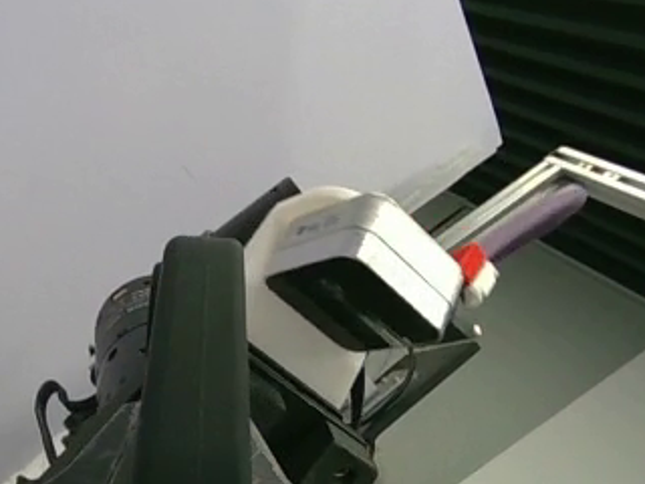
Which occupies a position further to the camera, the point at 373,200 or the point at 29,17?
the point at 29,17

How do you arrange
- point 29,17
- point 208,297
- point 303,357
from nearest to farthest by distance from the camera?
point 208,297
point 303,357
point 29,17

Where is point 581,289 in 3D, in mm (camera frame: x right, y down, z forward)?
(1103, 214, 3579)

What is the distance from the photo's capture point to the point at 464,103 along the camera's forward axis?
3.449ft

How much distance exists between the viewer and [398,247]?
219mm

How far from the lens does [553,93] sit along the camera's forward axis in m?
3.149

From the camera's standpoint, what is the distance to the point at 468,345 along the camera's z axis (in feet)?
2.672

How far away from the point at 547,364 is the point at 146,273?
268.3 centimetres

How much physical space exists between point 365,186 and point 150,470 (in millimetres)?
934

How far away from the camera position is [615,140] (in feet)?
10.044

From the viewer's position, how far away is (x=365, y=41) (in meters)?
0.944

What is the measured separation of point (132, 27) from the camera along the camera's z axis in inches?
31.14

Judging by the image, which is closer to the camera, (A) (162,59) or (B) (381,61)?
(A) (162,59)

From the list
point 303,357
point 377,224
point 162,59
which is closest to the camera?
point 377,224

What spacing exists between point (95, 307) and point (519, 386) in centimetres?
265.2

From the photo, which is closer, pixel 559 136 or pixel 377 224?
pixel 377 224

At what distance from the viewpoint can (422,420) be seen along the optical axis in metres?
3.261

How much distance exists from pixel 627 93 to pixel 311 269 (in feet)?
9.603

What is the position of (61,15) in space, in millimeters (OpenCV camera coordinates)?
(-247, -214, 749)

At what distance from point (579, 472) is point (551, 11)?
157.1 cm

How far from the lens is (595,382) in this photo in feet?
10.322

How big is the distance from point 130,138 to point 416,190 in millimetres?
399

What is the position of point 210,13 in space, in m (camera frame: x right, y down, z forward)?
(-0.116, -0.232, 0.831)
